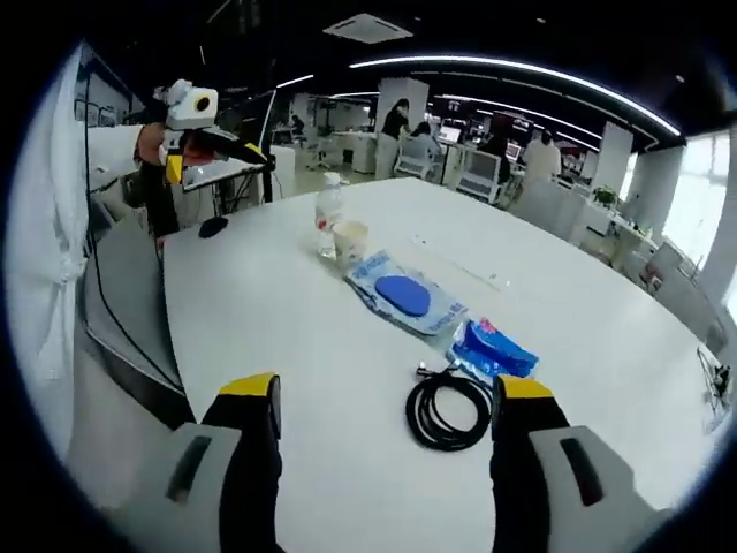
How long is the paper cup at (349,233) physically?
approx. 8.6 cm
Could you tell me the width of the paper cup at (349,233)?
approx. 5.9 cm
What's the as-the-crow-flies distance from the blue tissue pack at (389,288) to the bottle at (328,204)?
approx. 19.8 cm
